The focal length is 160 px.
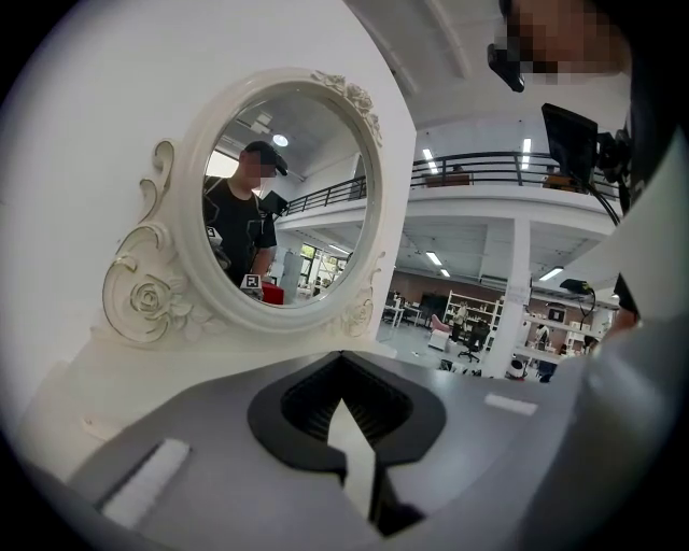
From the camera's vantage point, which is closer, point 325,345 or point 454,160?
point 325,345

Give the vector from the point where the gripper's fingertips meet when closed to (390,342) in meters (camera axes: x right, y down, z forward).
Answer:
(1.238, 1.718, 3.727)

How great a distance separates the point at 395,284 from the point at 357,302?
4.95 metres

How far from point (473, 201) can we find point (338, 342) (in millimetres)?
2717

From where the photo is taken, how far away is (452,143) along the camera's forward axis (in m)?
2.94

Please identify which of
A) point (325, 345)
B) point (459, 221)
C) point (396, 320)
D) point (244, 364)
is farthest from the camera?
point (396, 320)

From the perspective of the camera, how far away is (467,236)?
9.721ft

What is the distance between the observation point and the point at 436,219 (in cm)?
245.9

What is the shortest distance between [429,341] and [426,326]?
0.84 m

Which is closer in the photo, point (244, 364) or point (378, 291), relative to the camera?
point (244, 364)

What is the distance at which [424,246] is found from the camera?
4244mm

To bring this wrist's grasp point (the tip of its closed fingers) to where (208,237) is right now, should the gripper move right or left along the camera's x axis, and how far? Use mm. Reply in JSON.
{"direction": "left", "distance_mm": 212}

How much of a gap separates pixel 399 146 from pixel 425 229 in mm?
3300

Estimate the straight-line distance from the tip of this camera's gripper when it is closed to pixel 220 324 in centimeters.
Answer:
26.1

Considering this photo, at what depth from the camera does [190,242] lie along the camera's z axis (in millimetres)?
185

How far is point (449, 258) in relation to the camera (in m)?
4.23

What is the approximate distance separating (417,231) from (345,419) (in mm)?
4056

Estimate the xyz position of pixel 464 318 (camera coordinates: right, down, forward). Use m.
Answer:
(3.933, 1.440, 4.364)

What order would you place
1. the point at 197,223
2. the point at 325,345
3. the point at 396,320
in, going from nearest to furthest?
the point at 197,223 < the point at 325,345 < the point at 396,320

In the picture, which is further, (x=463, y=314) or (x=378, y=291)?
(x=463, y=314)

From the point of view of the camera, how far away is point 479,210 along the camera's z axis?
1828 mm

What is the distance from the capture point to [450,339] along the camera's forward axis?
4.18 metres

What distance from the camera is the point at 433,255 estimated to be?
4.19 meters

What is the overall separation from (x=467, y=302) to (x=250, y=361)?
6.17 metres

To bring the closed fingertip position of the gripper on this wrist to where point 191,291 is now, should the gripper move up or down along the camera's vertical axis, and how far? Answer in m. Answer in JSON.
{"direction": "up", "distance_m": 0.024}

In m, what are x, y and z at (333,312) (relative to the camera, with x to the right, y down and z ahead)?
(-0.020, 0.104, 0.419)

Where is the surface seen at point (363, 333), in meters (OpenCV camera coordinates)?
(0.079, 0.213, 0.553)
